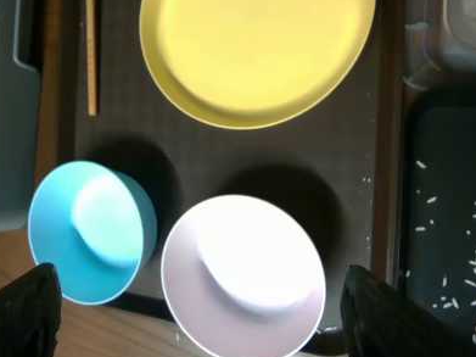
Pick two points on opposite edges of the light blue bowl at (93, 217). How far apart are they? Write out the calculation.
Real size ≈ 11.6 cm
Opposite edges: (42, 181), (135, 274)
Size in pixels = √((135 - 42)² + (274 - 181)²) = 132 px
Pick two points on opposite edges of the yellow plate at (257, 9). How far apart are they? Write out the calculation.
Real size ≈ 18.3 cm
Opposite edges: (140, 32), (368, 32)
Size in pixels = 368 - 140 = 228 px
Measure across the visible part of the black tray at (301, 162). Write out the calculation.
Real size ≈ 27.7 cm
Opposite edges: (74, 107), (373, 174)
Size in pixels = √((373 - 74)² + (174 - 107)²) = 306 px
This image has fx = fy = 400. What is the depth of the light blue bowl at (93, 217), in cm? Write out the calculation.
Depth = focal length × real size / size in pixels = 400 × 11.6 / 132 = 35.2 cm
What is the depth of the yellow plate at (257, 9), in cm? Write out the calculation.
Depth = focal length × real size / size in pixels = 400 × 18.3 / 228 = 32.1 cm
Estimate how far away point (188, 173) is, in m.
0.34
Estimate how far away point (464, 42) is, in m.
0.25
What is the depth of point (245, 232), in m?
0.31
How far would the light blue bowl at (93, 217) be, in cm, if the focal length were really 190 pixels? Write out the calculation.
Depth = focal length × real size / size in pixels = 190 × 11.6 / 132 = 16.7 cm
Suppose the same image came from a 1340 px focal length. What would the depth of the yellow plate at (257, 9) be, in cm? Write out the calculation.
Depth = focal length × real size / size in pixels = 1340 × 18.3 / 228 = 107.6 cm
